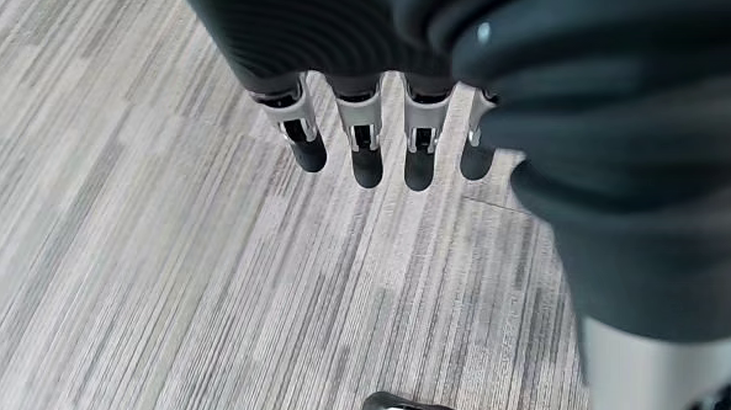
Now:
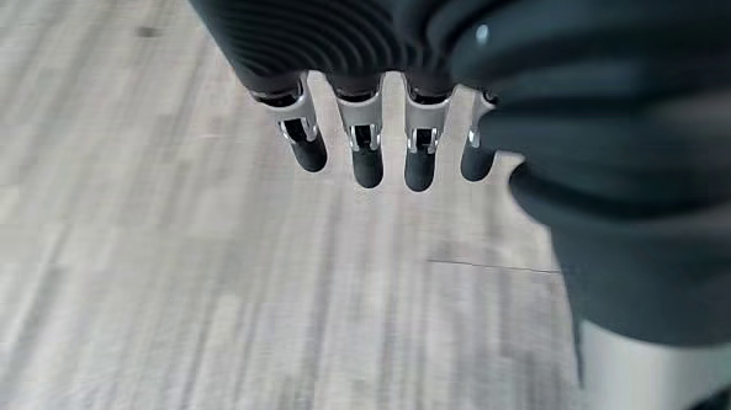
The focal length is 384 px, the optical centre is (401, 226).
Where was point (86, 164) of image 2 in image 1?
[152, 51]
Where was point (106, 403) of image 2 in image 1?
[157, 270]
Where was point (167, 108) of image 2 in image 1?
hidden
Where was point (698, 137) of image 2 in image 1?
on the gripper
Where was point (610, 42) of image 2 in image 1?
on the gripper
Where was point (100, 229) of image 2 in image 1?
[162, 115]
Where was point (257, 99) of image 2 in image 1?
on the gripper
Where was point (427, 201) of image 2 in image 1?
hidden
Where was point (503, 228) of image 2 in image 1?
hidden
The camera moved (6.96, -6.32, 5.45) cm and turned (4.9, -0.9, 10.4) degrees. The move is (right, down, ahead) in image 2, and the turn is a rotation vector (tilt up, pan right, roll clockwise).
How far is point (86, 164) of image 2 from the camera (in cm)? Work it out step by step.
In image 1: (152, 51)
Lens distortion: small
Corrected for the turn = (152, 51) rotated by (-4.9, 0.9, -10.4) degrees = (144, 135)
Disparity in x = 144 - 86 = 58 px
Pixels from centre = 144 - 401 = -257 px
Depth = (focal length * move right - pixels from centre * move ahead) / disparity = (384 * 6.96 - (-257) * 5.45) / 58 = (2672.64 - (-1400.65)) / 58 = 4073.29 / 58 = 70.2 cm
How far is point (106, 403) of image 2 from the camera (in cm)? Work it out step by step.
In image 1: (157, 270)
Lens distortion: small
Corrected for the turn = (157, 270) rotated by (-4.9, 0.9, -10.4) degrees = (176, 346)
Disparity in x = 176 - 106 = 70 px
Pixels from centre = 176 - 401 = -225 px
Depth = (focal length * move right - pixels from centre * move ahead) / disparity = (384 * 6.96 - (-225) * 5.45) / 70 = (2672.64 - (-1226.25)) / 70 = 3898.89 / 70 = 55.7 cm
